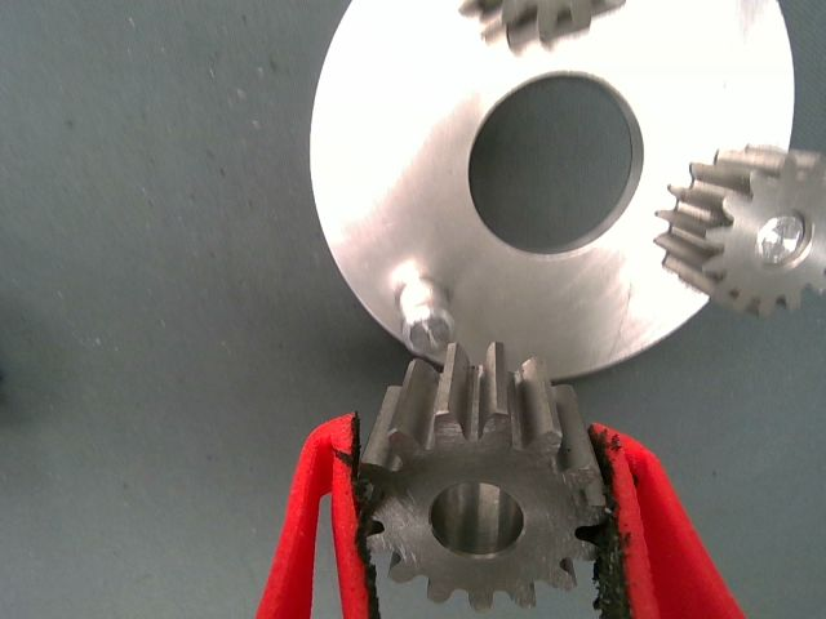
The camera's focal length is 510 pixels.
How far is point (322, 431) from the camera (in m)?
0.085
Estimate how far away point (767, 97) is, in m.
0.139
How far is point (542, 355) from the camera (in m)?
0.169
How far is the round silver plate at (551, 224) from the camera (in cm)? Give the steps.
True size ≈ 9.8 cm
Edge pixels: (551, 49), (551, 372)
Size in pixels = 372 − 49 = 323 px
Depth = focal length × true size ÷ size in pixels = 510 × 9.8 ÷ 323 = 15.5 cm
